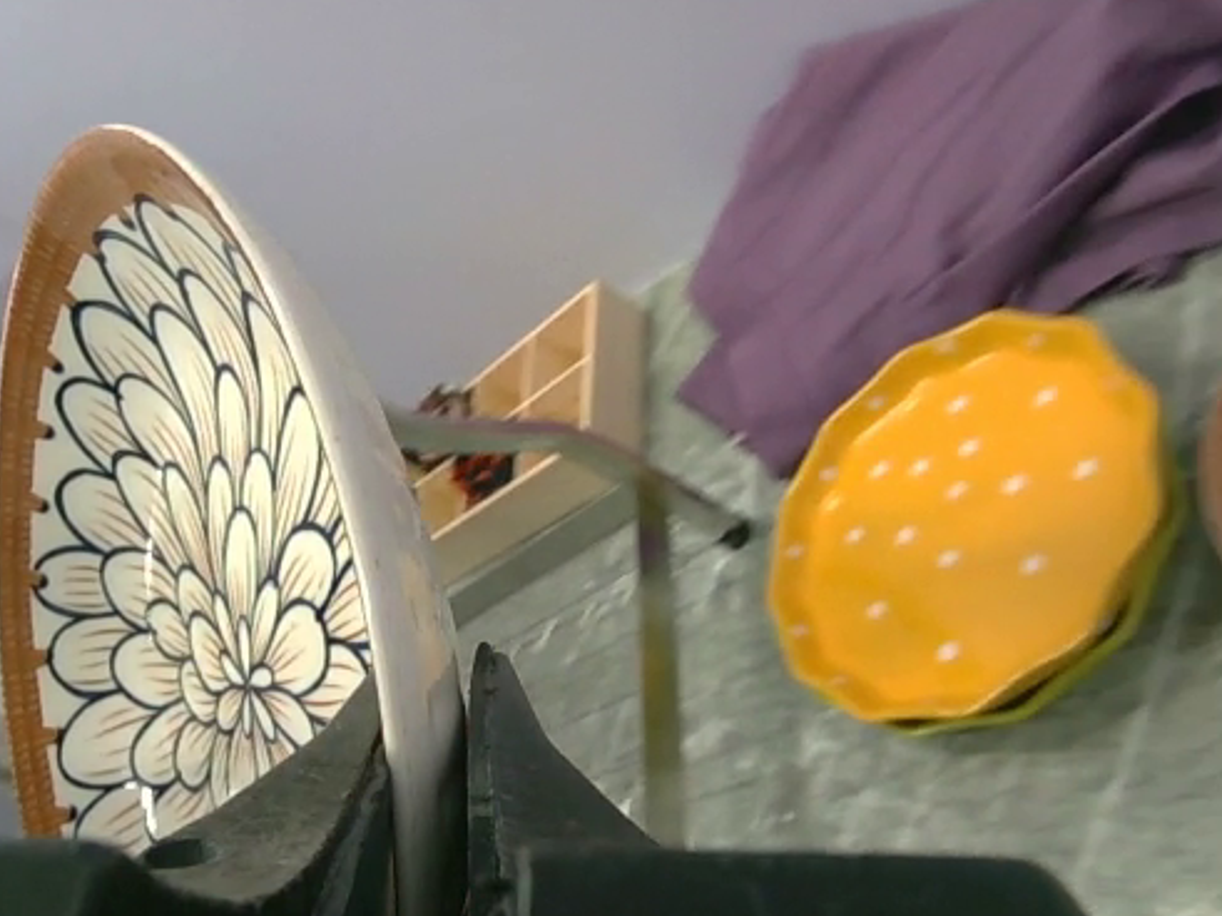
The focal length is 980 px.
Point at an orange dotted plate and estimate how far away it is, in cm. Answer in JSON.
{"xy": [971, 511], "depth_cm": 43.8}
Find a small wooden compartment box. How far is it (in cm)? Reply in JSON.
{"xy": [573, 372], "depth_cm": 74.4}
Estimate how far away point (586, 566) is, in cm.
71.9
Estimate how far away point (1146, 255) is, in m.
0.434
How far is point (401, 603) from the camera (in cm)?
10.9
